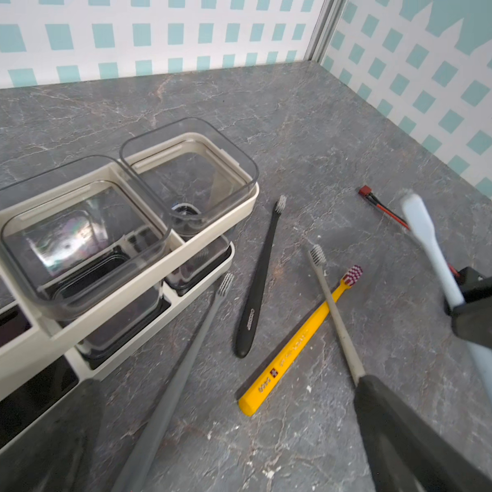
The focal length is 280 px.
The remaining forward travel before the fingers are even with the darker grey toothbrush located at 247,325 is 5 inches.
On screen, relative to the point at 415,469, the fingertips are higher.
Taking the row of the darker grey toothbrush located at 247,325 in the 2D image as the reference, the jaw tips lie below it.
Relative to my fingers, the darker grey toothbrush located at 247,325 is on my right.
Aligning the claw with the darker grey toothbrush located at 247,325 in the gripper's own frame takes 1 inch to the right and 3 inches down.
